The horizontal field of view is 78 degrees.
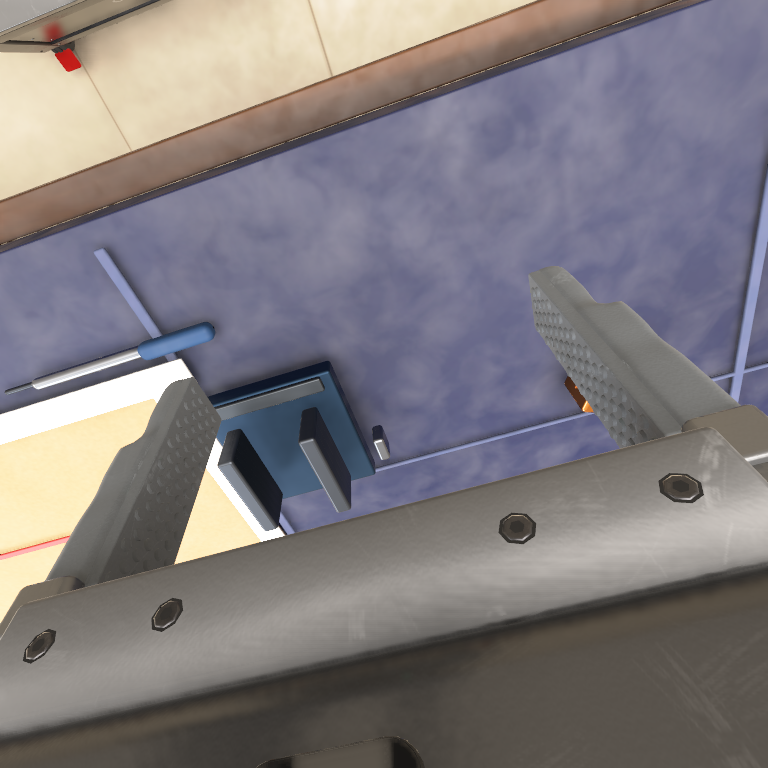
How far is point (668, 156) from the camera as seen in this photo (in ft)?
1.179

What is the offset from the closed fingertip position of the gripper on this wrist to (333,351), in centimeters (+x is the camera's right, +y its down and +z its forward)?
(-4.0, -2.0, 28.4)

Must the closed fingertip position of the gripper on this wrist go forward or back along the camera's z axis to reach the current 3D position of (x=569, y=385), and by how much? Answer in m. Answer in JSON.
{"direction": "forward", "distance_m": 0.310}

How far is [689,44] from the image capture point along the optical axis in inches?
12.55

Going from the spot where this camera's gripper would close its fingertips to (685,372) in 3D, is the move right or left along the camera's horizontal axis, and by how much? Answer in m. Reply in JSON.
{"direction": "right", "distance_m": 0.065}

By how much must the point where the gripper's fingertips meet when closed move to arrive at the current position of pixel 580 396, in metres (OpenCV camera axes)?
(0.192, 0.023, 0.289)

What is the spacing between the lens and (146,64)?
0.908m

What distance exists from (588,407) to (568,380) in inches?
1.59

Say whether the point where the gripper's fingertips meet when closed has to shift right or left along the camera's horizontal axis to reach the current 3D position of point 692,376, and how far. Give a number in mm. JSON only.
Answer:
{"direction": "right", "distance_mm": 66}

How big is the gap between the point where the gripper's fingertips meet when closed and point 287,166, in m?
0.251

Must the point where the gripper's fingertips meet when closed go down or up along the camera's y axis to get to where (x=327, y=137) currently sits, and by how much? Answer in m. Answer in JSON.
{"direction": "up", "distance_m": 0.166}

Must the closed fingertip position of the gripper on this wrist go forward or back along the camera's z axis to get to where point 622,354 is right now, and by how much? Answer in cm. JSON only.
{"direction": "back", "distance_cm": 5.4}

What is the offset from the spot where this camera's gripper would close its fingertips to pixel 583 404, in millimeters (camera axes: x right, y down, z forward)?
(193, 30, 283)

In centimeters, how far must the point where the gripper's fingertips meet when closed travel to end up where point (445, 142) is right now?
25.7

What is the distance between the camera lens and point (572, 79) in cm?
32.6

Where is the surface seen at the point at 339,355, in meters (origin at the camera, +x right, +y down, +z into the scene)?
(-0.042, -0.027, 0.441)

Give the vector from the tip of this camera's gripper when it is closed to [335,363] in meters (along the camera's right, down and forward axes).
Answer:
(-0.039, -0.009, 0.291)

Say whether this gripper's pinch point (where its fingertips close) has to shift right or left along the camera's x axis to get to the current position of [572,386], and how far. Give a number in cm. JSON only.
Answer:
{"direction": "right", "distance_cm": 19.1}
